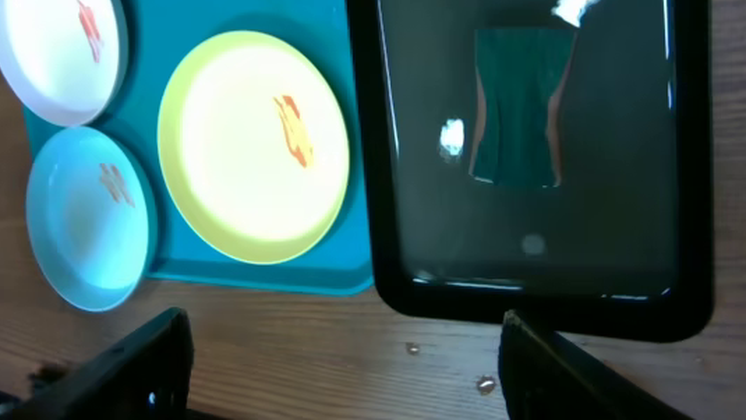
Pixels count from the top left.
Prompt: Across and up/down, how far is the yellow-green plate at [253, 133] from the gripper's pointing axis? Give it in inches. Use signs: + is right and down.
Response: -3.0, 2.3

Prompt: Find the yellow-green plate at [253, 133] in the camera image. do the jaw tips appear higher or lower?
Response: lower

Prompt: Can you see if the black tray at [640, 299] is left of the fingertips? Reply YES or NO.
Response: NO

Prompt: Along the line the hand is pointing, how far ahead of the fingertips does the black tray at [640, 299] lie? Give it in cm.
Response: 14.4

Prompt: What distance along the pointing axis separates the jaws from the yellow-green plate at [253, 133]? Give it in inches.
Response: 11.1

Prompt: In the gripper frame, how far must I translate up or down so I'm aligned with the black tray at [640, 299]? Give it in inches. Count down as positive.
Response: 4.5

